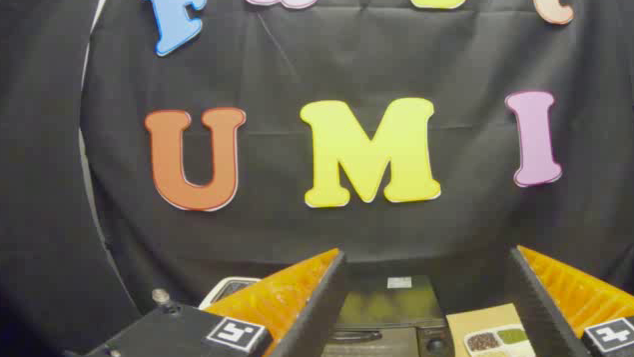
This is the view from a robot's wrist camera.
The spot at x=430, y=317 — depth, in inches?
18.6

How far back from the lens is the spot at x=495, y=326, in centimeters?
62.1

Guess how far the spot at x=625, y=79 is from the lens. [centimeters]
61.2

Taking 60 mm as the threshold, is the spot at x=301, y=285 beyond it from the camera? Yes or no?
Yes.

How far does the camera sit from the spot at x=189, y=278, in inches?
34.3

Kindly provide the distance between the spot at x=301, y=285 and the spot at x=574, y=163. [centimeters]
92.0

